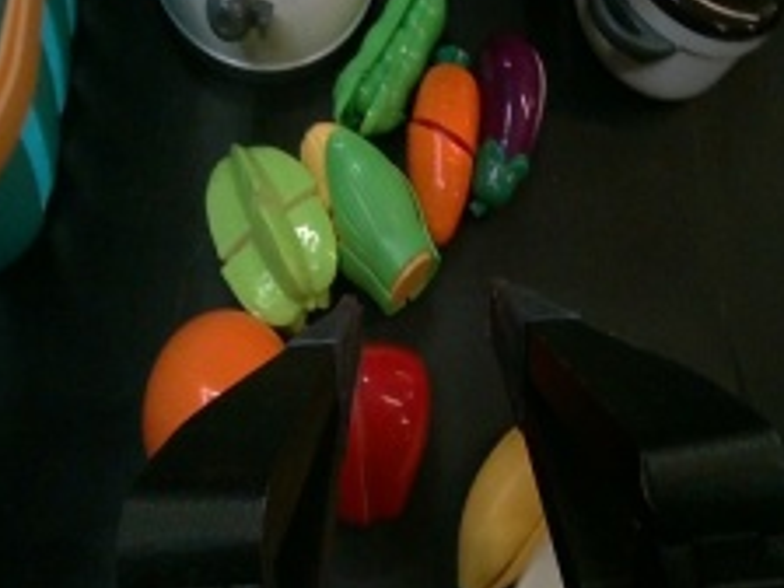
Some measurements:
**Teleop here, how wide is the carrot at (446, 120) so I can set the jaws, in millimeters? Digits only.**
32

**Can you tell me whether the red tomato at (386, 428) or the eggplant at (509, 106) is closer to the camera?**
red tomato

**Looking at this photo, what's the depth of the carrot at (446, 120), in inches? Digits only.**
10.4

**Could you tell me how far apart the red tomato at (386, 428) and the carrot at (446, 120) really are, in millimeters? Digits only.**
115

